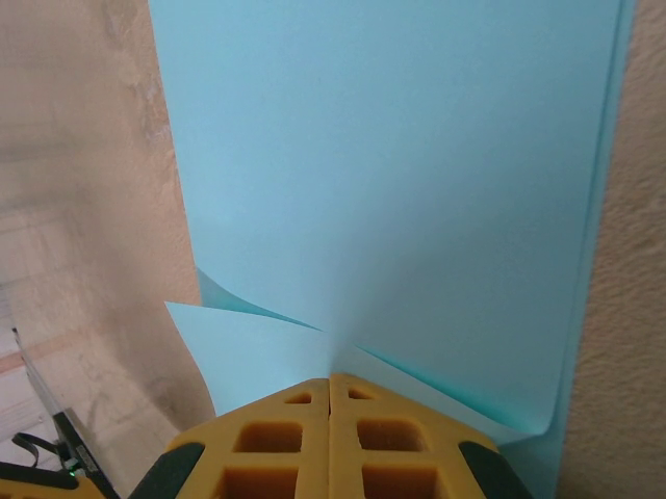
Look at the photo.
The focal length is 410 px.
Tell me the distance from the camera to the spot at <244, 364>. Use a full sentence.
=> The distance between the lens and the spot at <244, 364> is 0.120m.
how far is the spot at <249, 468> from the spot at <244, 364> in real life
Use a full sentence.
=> Measured point to point, the spot at <244, 364> and the spot at <249, 468> are 0.063m apart.
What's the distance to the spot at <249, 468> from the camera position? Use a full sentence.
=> The distance from the camera to the spot at <249, 468> is 0.059m.
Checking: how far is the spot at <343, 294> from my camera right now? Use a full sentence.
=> The distance between the lens and the spot at <343, 294> is 0.084m.
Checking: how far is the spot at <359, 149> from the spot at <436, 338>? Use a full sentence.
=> The segment joining the spot at <359, 149> and the spot at <436, 338> has a length of 0.035m.
